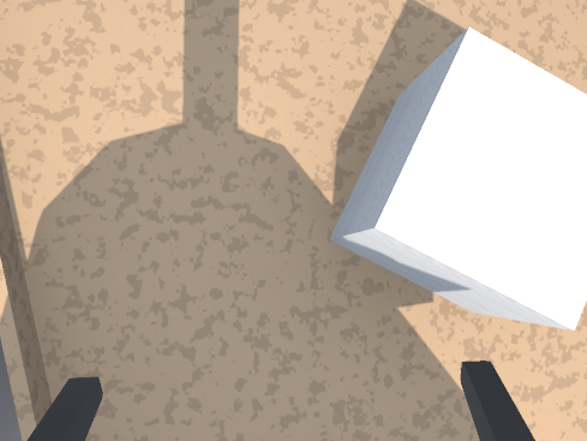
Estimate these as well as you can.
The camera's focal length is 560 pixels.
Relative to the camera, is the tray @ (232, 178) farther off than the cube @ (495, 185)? yes
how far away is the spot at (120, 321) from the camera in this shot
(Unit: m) 0.168
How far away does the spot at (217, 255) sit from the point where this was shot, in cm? 17.3
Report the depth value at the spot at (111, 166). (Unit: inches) 6.7
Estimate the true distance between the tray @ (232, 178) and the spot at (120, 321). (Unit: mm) 54
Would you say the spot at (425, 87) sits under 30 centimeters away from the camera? yes
